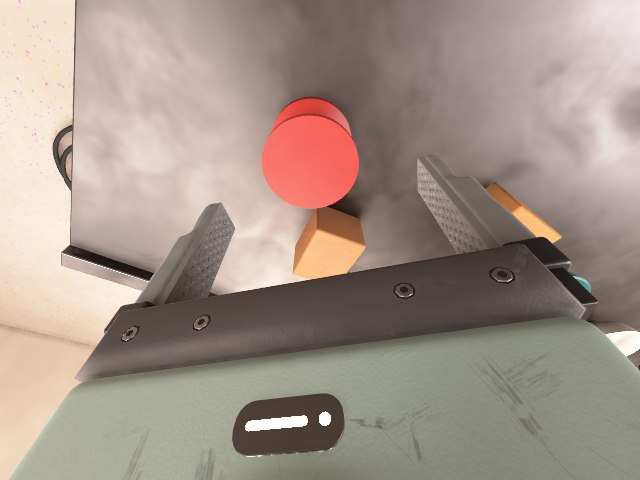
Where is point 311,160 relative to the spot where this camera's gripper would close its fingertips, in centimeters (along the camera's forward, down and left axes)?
(2.5, -2.8, 0.5)

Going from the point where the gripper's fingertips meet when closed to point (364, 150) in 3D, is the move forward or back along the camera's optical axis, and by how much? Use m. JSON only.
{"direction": "forward", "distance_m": 0.077}

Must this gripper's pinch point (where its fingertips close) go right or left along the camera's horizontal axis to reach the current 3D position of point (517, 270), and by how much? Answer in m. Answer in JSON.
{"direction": "right", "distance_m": 0.044}

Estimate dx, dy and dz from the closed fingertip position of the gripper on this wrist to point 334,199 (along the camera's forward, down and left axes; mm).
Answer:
(44, -5, -12)

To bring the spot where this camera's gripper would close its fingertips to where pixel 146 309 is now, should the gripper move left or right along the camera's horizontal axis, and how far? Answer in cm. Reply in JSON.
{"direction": "left", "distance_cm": 4.9}

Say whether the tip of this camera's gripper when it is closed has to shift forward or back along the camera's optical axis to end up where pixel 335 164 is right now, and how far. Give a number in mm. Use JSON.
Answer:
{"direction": "forward", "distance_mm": 27}

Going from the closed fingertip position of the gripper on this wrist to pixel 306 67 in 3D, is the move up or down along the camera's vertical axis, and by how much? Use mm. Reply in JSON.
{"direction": "up", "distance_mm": 100}

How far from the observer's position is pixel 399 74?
0.192 m

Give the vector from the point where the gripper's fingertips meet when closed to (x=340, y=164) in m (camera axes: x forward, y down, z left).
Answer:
(0.027, -0.026, -0.015)

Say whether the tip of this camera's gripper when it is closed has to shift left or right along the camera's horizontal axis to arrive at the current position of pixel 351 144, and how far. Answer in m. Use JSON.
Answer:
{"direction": "right", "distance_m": 0.021}

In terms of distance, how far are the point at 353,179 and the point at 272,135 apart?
6.2cm

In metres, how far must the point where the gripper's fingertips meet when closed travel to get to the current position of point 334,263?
0.113

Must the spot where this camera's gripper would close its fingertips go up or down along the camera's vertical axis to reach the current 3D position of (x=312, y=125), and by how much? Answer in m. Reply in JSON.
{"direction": "up", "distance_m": 0.045}

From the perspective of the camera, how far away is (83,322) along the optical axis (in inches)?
68.22

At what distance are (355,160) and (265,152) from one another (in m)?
0.060

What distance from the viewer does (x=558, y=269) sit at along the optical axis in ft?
0.226

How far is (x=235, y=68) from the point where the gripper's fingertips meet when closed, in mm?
122

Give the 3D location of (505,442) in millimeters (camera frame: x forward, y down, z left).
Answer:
(36, 28, -25)

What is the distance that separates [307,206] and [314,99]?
0.080m

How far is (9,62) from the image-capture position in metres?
0.829
